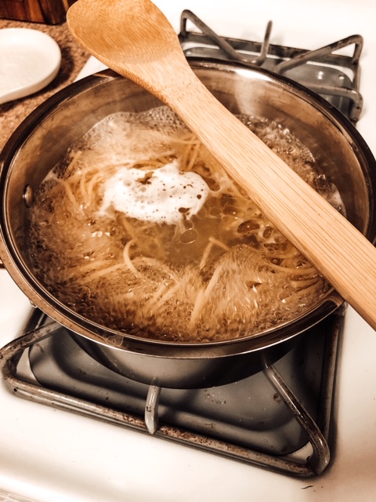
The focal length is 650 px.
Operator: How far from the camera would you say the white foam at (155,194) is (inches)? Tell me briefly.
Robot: The white foam at (155,194) has a depth from the camera of 21.5in.
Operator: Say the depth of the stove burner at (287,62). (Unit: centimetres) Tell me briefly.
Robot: The camera sees the stove burner at (287,62) at a depth of 60.5cm.
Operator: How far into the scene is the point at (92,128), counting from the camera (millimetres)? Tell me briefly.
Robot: The point at (92,128) appears at a camera distance of 569mm.
